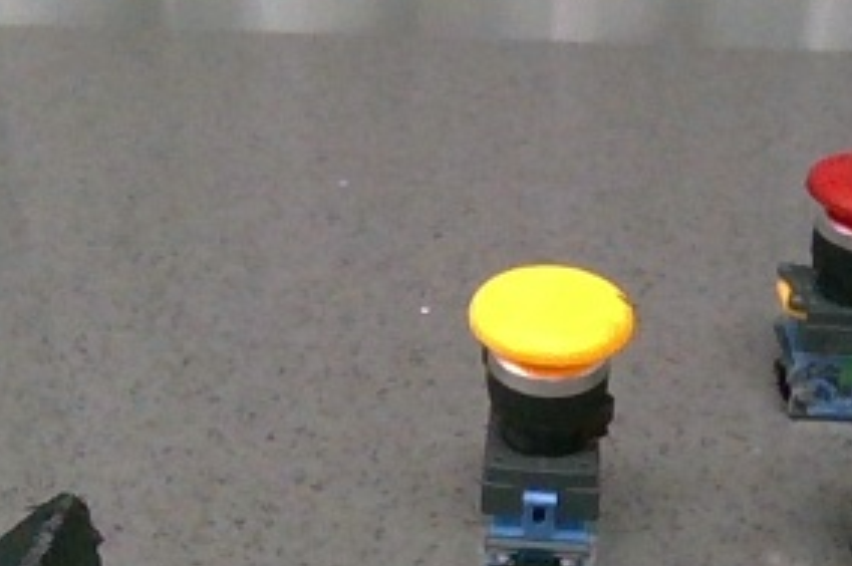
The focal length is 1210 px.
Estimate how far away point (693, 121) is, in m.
0.579
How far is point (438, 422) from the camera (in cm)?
36.5
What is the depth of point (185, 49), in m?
0.660
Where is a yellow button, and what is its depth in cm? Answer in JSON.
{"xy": [543, 317], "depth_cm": 28.1}
